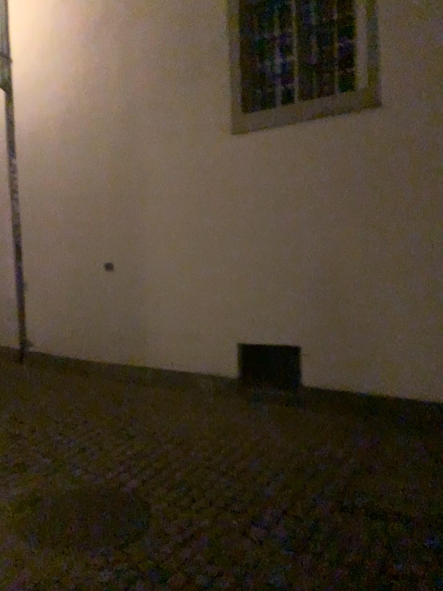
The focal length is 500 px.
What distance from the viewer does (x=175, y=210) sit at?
480 centimetres

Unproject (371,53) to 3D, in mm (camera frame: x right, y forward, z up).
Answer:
(1143, 3768, 1785)

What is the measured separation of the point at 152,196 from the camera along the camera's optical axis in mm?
4930

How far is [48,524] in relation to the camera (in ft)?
8.96

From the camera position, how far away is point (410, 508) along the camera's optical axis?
2721 mm

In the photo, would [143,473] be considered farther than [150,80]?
No

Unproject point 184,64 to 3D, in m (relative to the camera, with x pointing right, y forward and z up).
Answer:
(-0.33, 4.64, 2.09)

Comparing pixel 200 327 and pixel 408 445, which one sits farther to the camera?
pixel 200 327

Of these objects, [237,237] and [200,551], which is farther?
[237,237]

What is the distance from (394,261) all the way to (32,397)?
364 centimetres

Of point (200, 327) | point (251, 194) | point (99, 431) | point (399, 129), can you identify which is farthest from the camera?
point (200, 327)

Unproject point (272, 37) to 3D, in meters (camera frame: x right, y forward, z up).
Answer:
(0.45, 4.32, 2.19)

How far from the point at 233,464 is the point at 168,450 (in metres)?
0.53

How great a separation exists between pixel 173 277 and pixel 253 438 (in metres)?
1.80

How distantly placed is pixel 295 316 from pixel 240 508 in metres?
1.74

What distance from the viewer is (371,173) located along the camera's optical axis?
3779mm

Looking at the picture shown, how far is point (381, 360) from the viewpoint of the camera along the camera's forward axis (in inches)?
150

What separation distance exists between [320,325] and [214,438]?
1.23 m

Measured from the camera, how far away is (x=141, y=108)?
4906 mm

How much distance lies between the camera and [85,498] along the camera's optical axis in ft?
9.92

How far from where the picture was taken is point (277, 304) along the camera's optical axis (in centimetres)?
426

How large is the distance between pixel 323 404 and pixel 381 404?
1.55 feet

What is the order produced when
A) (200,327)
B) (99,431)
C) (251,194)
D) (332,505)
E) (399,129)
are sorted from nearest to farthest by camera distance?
(332,505)
(399,129)
(99,431)
(251,194)
(200,327)
